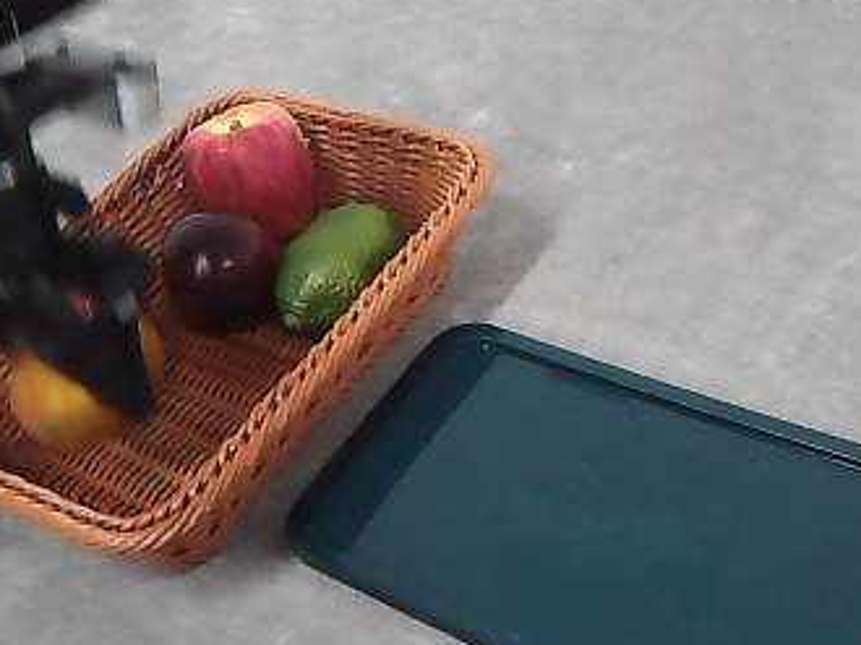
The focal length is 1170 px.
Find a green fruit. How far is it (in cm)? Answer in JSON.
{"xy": [337, 262], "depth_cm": 57.2}
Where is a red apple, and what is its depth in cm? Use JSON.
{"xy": [256, 160], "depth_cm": 61.5}
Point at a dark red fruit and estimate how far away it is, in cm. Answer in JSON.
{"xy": [220, 262], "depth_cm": 57.9}
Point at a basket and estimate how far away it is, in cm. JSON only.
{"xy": [230, 476], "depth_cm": 49.1}
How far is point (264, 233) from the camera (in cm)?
59.5
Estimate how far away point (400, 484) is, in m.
0.546
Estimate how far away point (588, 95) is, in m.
0.736
